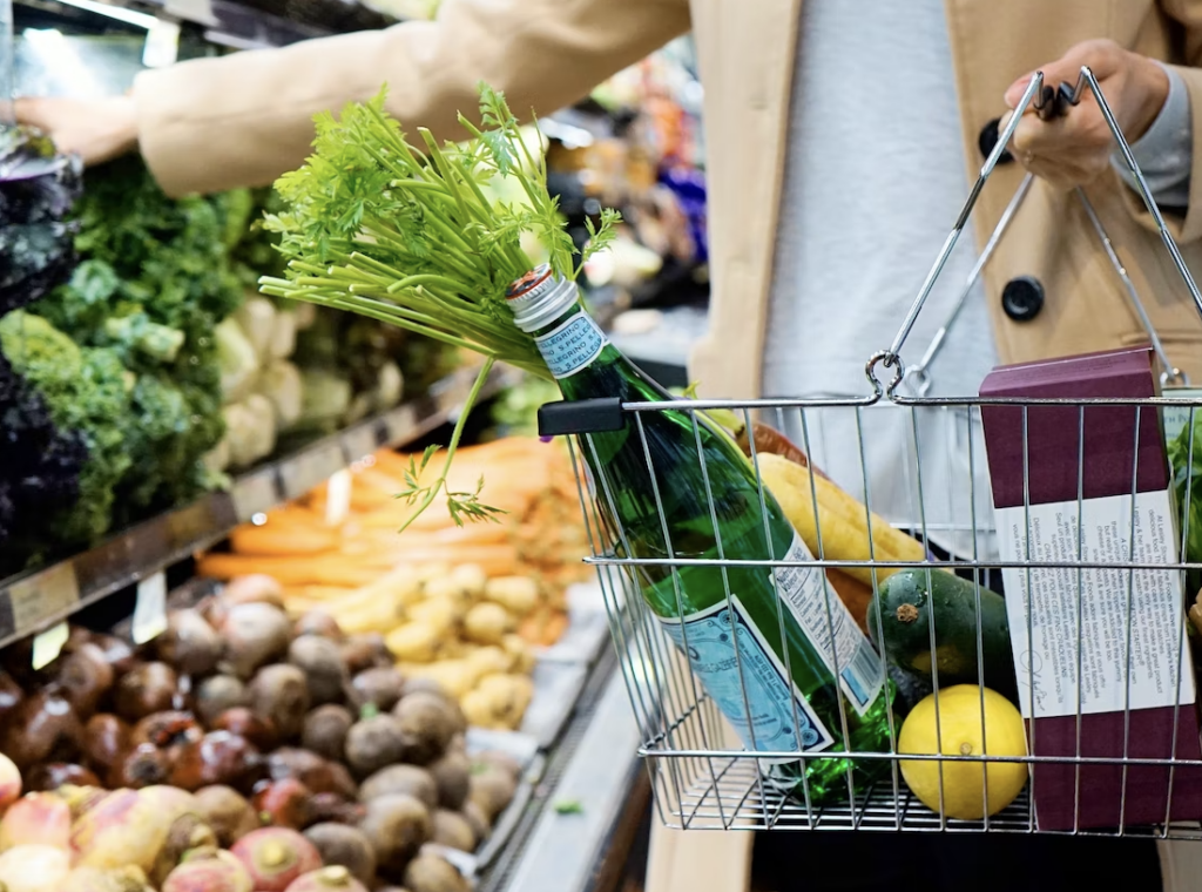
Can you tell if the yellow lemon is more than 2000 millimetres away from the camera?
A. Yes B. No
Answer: B. No
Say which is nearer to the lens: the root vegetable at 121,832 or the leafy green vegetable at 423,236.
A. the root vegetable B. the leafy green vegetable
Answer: B. the leafy green vegetable
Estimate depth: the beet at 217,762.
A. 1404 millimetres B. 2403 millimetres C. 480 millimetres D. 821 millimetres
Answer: A. 1404 millimetres
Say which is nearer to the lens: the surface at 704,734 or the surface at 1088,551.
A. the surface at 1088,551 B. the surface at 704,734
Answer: A. the surface at 1088,551
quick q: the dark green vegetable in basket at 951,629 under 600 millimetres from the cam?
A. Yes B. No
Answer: B. No
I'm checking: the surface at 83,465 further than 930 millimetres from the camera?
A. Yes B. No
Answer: A. Yes
